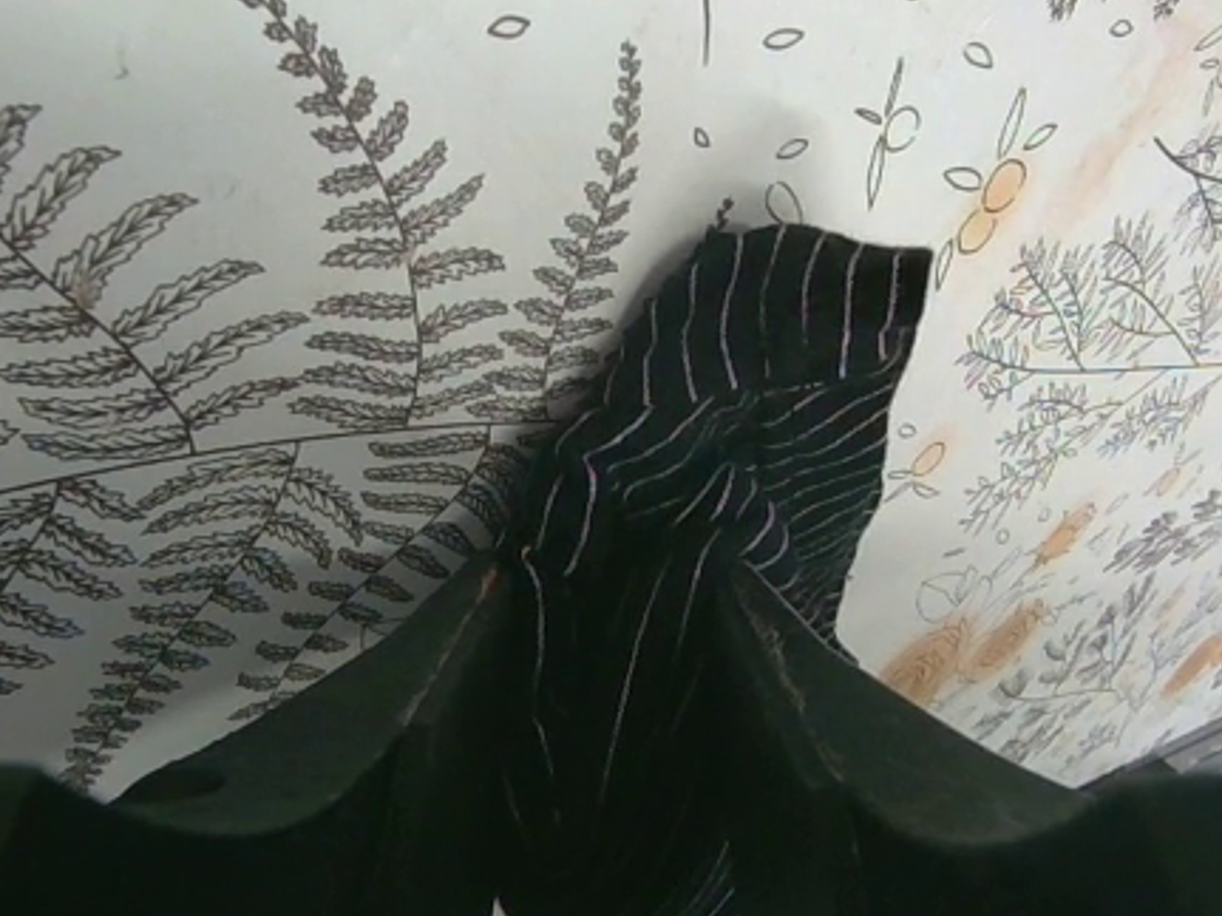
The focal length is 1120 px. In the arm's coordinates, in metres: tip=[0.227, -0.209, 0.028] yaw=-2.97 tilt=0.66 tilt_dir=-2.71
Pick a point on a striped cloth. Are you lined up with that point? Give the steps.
Striped cloth: pixel (730, 446)
Going straight down, the gripper lands at: (557, 523)
Gap right in the picture: about 0.018 m
Gap up in the picture: about 0.016 m
Picture right, in the arm's axes = (cos(yaw), sin(yaw)) = (cos(-2.97), sin(-2.97)) = (-0.985, -0.171)
Picture up, in the arm's axes = (-sin(yaw), cos(yaw)) = (0.171, -0.985)
Move = gap right * picture right + gap up * picture up = 0.018 * (-0.985, -0.171) + 0.016 * (0.171, -0.985) = (-0.015, -0.019) m
Target = tip + move = (0.227, -0.209) + (-0.015, -0.019) = (0.212, -0.228) m
Distance to move = sqrt((-0.015)^2 + (-0.019)^2) = 0.024 m
Lined up (within 0.02 m)? 0.024 >= 0.02, so no
